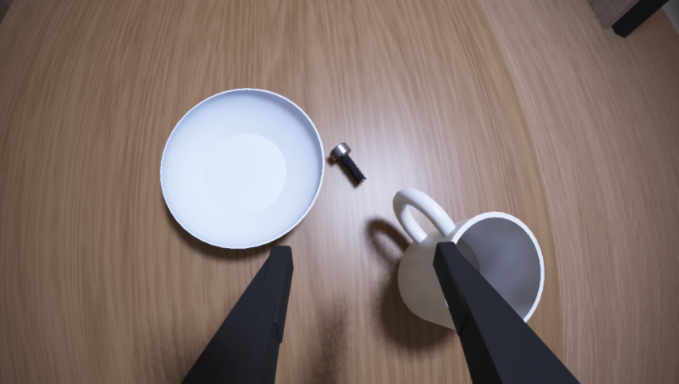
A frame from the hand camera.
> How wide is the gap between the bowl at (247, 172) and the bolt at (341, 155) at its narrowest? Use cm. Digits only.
1.4
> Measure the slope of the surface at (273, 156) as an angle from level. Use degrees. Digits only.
0
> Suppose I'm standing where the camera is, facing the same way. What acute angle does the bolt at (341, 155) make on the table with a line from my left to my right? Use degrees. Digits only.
53
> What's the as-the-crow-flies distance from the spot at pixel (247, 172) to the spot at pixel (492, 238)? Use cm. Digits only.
18.1
